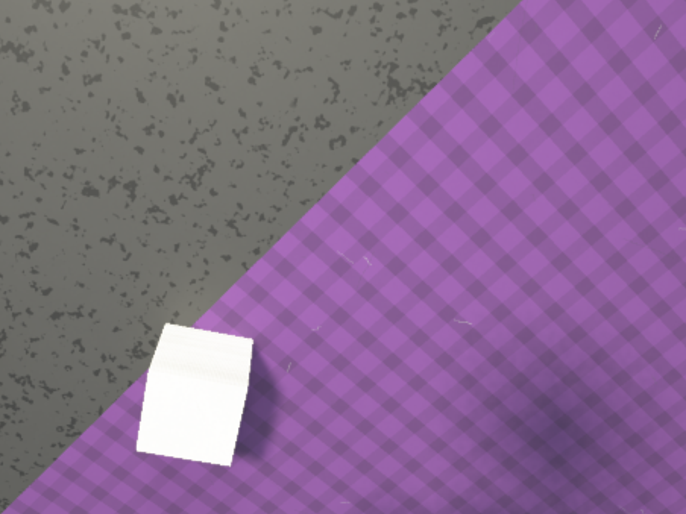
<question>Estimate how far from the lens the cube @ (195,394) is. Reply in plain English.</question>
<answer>In this image, the depth of the cube @ (195,394) is roughly 20.6 centimeters.</answer>
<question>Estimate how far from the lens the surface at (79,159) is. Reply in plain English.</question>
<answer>In this image, the depth of the surface at (79,159) is roughly 20.6 centimeters.</answer>
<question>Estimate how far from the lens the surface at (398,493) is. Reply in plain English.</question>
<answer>In this image, the depth of the surface at (398,493) is roughly 26.2 centimeters.</answer>
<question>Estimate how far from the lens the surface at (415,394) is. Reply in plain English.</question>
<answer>In this image, the depth of the surface at (415,394) is roughly 24.6 centimeters.</answer>
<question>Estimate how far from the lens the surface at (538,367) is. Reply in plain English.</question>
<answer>In this image, the depth of the surface at (538,367) is roughly 24.4 centimeters.</answer>
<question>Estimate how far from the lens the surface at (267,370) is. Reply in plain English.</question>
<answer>In this image, the depth of the surface at (267,370) is roughly 23.8 centimeters.</answer>
